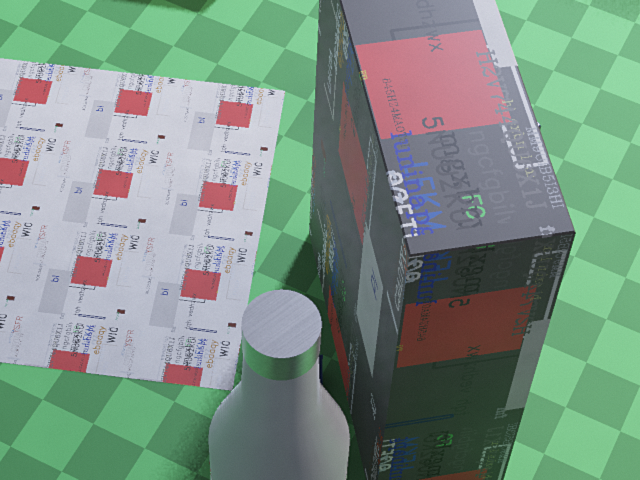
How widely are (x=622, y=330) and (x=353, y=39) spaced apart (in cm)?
28.3

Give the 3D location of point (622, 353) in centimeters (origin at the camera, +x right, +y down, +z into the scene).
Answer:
(16.5, 6.2, 84.7)

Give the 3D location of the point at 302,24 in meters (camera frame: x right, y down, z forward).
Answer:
(-0.011, -0.136, 0.977)

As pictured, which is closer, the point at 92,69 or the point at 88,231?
the point at 88,231

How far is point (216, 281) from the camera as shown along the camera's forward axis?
2.838 feet

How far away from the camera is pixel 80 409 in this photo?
0.817 m

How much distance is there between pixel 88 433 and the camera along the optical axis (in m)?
0.809

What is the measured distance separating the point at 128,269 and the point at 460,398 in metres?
0.243

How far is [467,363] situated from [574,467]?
160 millimetres

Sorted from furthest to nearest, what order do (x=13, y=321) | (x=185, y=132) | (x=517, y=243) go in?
1. (x=185, y=132)
2. (x=13, y=321)
3. (x=517, y=243)

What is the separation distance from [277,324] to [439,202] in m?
0.084

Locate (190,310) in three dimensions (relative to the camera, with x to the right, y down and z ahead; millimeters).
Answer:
(-71, 39, 854)

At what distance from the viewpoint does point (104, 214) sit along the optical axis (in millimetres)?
889

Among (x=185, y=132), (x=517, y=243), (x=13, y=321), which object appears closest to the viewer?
(x=517, y=243)

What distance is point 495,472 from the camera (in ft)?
2.552

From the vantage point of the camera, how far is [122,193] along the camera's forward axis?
897 millimetres

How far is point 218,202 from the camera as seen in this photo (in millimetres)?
896

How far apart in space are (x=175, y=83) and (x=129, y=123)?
1.61 inches

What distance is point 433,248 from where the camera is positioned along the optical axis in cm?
59.9

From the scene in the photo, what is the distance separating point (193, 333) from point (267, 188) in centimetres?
10.6

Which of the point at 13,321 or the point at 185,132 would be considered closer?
the point at 13,321

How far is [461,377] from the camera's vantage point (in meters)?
0.687

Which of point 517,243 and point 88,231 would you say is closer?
point 517,243
